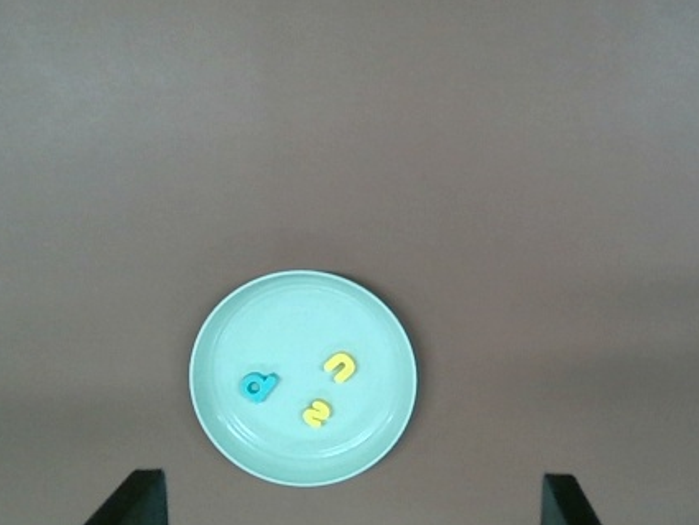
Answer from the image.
From the surface at (635, 66) to the green plate at pixel (242, 336) it is 41 centimetres.
Seen from the camera, the green plate at pixel (242, 336) lies at a depth of 58 centimetres.
The estimated depth of the surface at (523, 232) from the camera is 55 centimetres.
The distance from the camera to the surface at (510, 254) comes out to 56 centimetres.
The depth of the surface at (69, 293) is 59 centimetres.
From the viewpoint of this photo, the surface at (645, 478) is 58 centimetres away.
The depth of the surface at (564, 252) is 55 centimetres.
From the look of it, the surface at (596, 405) is 57 centimetres from the camera.
